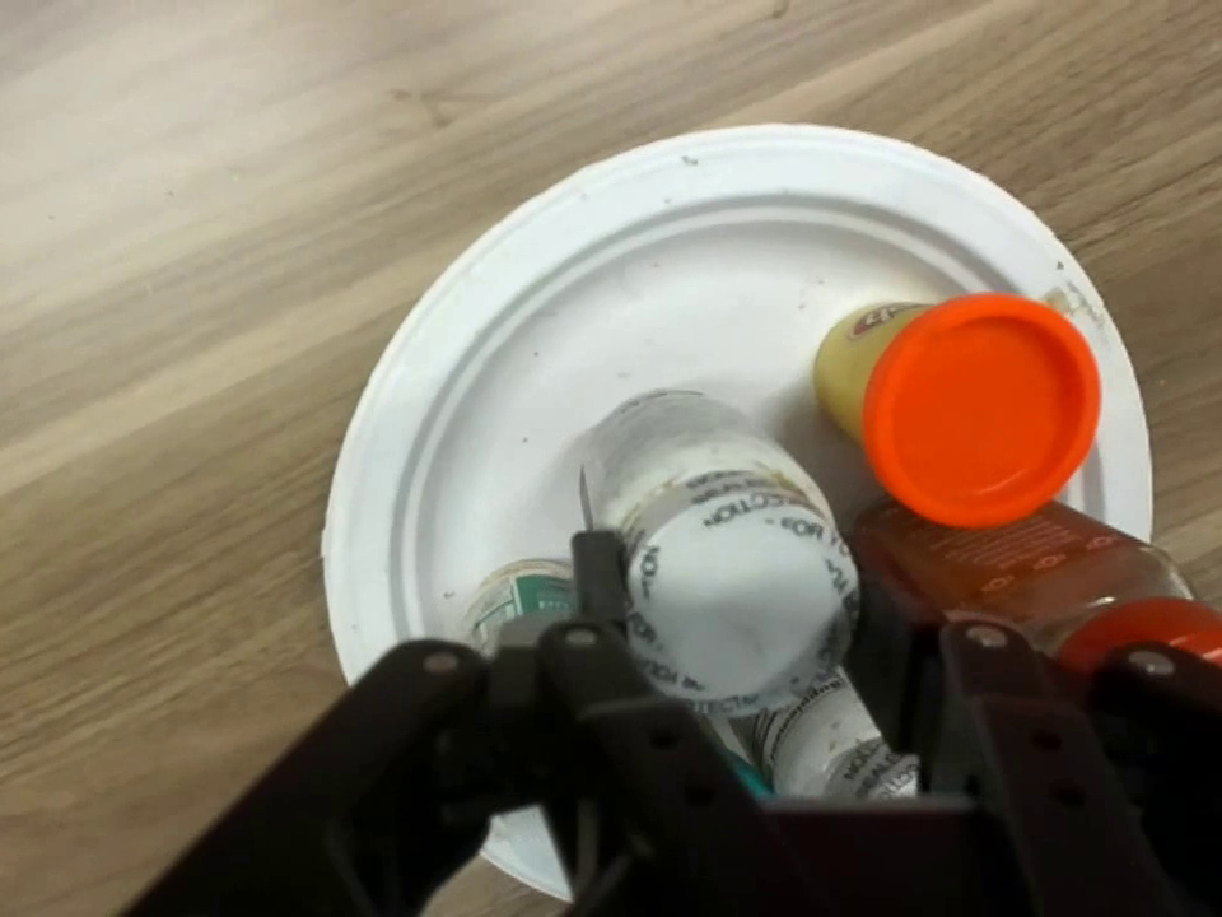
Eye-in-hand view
Prompt: Explaining to a person looking back at the camera: is the small white bottle at <744, 583> on their right or left relative to the orange lid at <982, 390>?
A) left B) right
Response: B)

Prompt: To slide the small white bottle at <744, 583> toward the orange lid at <982, 390>, which way do I push it, left or right, from the camera's view?
A) right B) left
Response: A)

